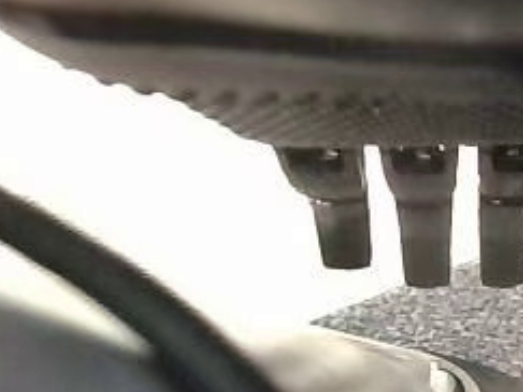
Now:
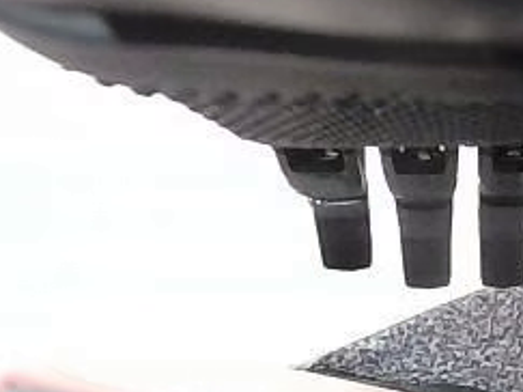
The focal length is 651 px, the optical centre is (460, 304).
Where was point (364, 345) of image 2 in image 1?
[349, 313]
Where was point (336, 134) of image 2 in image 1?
on the gripper
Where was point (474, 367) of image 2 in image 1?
[454, 336]
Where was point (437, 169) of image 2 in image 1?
on the gripper
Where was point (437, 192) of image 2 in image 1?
on the gripper
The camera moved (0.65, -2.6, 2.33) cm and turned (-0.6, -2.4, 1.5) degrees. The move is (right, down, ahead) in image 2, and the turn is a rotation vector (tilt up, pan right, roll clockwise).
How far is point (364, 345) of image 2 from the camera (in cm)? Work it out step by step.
In image 1: (349, 313)
Lens distortion: small
With the camera's turn undone = (349, 313) rotated by (0.6, 2.4, -1.5) degrees = (377, 309)
Disparity in y = 309 − 345 = -36 px
Pixels from centre = 309 − 304 = 5 px
Depth = (focal length × move down − pixels from centre × move ahead) / disparity = (651 × (-2.6) − 5 × 2.33) / (-36) = (-1692.6 − 11.65) / (-36) = -1704.25 / (-36) = 47.3 cm
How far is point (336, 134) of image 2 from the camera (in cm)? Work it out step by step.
In image 1: it moves with the camera, so can't triangulate
Depth by eye ≈ 8.6 cm
